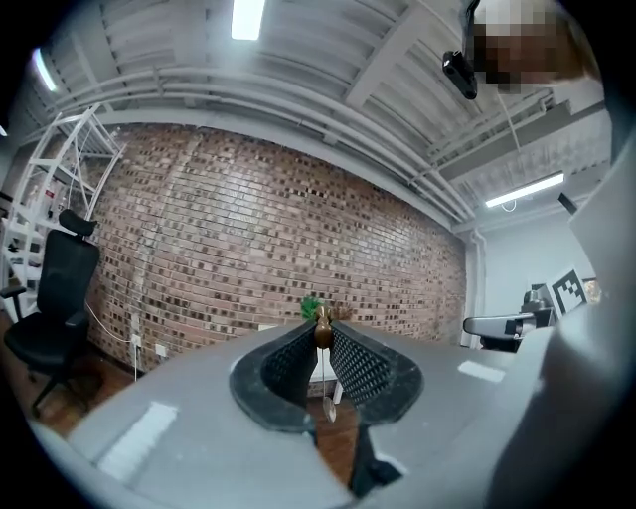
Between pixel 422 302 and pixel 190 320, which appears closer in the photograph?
pixel 190 320

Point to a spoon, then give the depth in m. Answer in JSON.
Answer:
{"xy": [323, 338], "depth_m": 0.097}

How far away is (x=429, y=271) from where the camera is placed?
188.1cm

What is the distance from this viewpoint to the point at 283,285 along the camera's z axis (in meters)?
1.116

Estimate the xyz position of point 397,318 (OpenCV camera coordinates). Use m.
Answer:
(0.865, 0.762, 1.522)

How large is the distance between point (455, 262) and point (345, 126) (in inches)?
117.36

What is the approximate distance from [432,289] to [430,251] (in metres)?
0.577

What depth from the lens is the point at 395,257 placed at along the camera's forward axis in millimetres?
1614

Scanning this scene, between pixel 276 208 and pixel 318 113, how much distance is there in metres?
0.922

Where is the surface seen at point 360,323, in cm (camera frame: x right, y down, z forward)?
(37.5, 68.7, 133.0)

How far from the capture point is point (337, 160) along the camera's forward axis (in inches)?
58.52

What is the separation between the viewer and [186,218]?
35.05 inches

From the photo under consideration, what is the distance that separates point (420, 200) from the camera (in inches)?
79.57

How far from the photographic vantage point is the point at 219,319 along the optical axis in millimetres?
901

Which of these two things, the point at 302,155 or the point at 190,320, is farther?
the point at 302,155

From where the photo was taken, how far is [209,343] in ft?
2.754

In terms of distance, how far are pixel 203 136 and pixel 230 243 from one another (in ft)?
3.589

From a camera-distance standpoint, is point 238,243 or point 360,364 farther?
point 238,243
